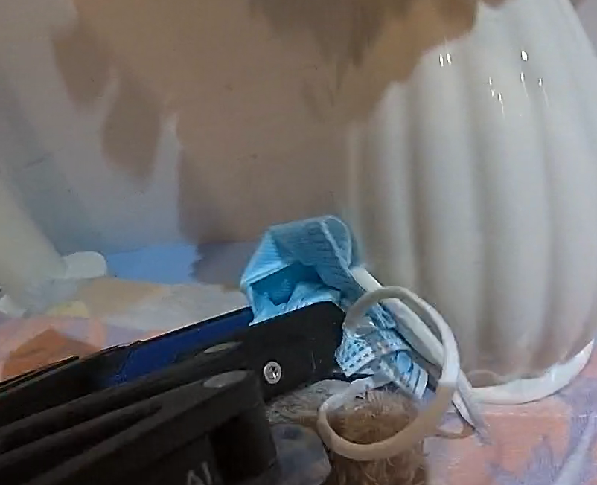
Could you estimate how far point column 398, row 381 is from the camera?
11.3 centimeters
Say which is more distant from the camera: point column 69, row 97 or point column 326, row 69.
Point column 69, row 97
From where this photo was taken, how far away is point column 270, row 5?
19.2 centimeters
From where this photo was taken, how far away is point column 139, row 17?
21.5 centimeters
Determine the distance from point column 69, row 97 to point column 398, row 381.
26.7 centimeters
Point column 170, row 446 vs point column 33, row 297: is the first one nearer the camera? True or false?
True
